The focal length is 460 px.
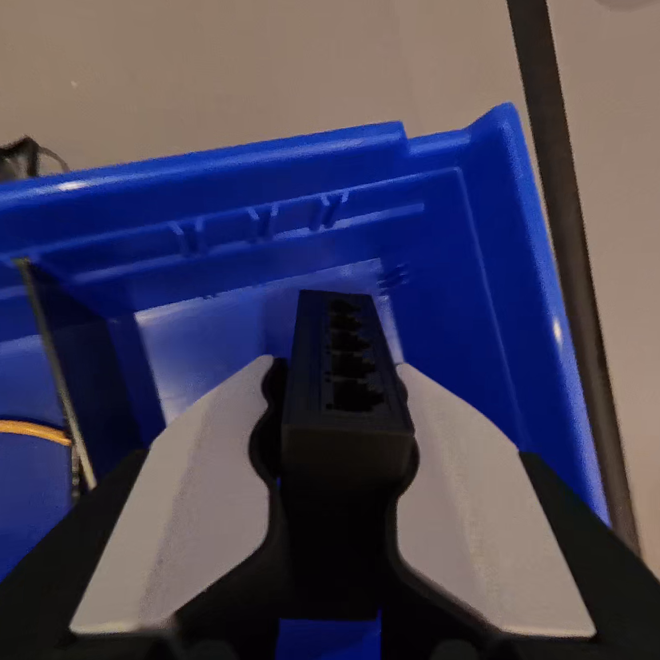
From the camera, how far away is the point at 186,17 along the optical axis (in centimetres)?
23.5

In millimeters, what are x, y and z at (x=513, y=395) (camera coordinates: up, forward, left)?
(-25, 160, -65)

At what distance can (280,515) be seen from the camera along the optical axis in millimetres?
74

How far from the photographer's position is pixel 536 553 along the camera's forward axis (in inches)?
2.63

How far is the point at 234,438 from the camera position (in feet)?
0.301

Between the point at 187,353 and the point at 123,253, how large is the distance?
6.8 cm

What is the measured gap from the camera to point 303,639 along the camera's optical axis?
0.203 meters

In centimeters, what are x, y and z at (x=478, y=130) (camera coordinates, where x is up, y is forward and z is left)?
(5.6, 14.9, -4.4)

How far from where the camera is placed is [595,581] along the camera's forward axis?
0.062 m

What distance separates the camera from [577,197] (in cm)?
26.9

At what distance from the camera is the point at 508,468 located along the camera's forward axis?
8.5 centimetres

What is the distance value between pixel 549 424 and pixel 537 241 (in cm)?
5.8

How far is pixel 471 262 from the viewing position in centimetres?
16.7

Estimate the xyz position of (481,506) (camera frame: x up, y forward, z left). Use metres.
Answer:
(-0.031, 0.075, -0.026)
